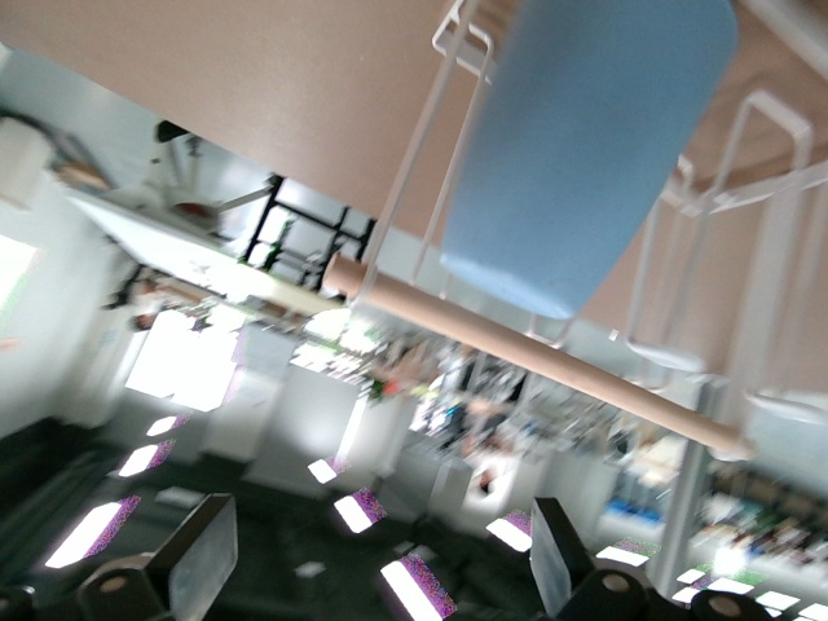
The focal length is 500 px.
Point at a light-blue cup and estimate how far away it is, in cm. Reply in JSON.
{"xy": [582, 144], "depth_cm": 15.5}
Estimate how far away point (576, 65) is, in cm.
15.8
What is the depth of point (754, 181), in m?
0.320
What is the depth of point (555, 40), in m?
0.161
